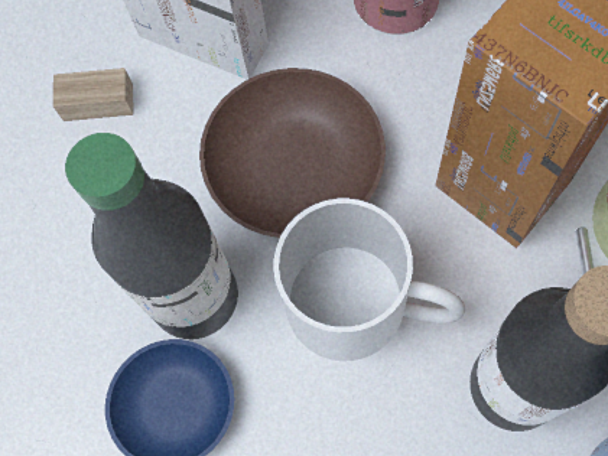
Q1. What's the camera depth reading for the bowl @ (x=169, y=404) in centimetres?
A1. approximately 57.7 cm

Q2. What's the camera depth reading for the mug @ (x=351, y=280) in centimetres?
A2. approximately 59.6 cm

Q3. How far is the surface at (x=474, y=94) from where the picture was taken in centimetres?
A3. approximately 46.8 cm

